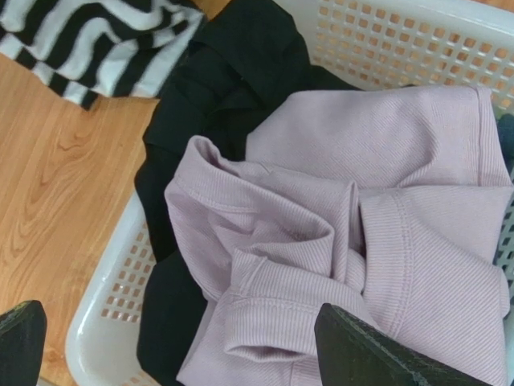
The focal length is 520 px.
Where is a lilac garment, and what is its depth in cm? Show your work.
Location: (373, 236)
Opposite edges: (203, 314), (508, 294)
Apparent size = sqrt((508 - 203)**2 + (314 - 294)**2) = 306 px
Actual size ~ 17.1 cm
Distance = focal length * actual size / apparent size = 520 * 17.1 / 306 = 29.1 cm
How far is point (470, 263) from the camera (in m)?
0.272
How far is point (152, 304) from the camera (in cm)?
36.3
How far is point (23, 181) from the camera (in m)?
0.527
